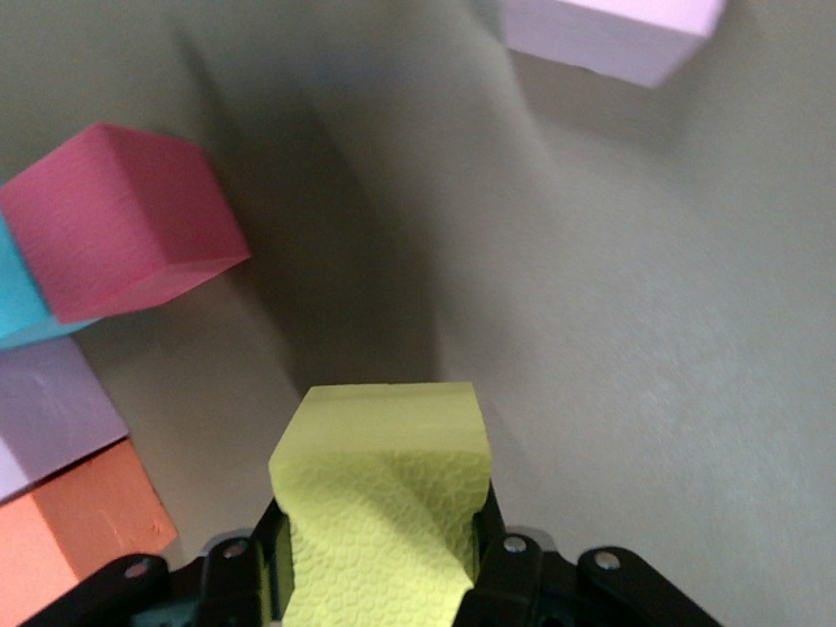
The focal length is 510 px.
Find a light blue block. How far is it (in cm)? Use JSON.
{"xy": [28, 320], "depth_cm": 20.7}
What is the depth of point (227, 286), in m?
0.251
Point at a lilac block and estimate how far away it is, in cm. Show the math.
Position in the image: (59, 417)
Edge pixels: (5, 352), (64, 465)
Span in the image = sqrt((64 - 5)^2 + (465 - 352)^2) = 127 px
True span: about 6.1 cm
Depth = focal length * true span / span in the image = 510 * 6.1 / 127 = 24.5 cm
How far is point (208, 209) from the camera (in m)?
0.227
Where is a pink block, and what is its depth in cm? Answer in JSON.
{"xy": [120, 218], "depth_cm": 18.9}
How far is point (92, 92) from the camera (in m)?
0.249
